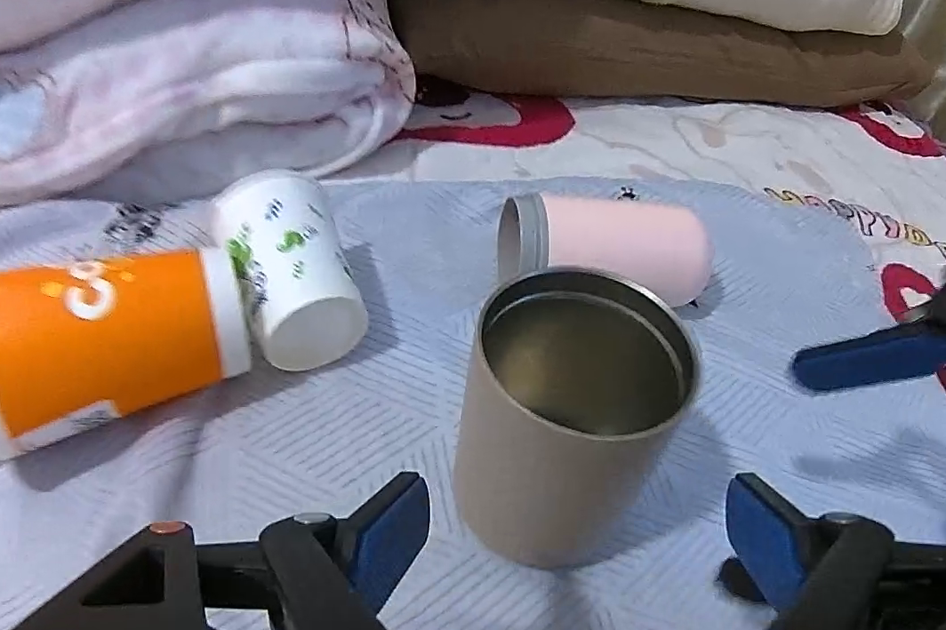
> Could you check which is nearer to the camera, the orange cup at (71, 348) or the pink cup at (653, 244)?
orange cup
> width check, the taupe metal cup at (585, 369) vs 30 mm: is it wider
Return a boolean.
True
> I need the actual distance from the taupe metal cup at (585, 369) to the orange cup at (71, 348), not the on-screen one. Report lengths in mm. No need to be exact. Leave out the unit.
204
